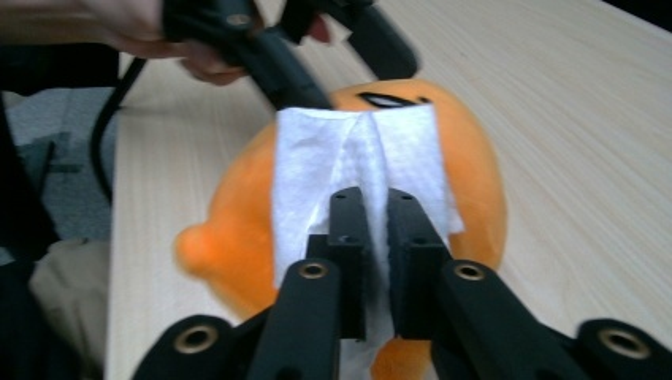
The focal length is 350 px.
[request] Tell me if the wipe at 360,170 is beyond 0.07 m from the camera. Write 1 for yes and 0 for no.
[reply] 1
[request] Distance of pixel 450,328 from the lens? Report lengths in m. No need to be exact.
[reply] 0.06 m
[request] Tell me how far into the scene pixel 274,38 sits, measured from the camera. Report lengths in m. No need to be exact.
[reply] 0.12 m
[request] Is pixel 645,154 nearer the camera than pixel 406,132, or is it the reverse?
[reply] pixel 406,132
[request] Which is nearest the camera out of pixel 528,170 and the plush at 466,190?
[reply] the plush at 466,190
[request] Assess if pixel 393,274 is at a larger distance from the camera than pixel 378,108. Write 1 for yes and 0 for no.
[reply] 0
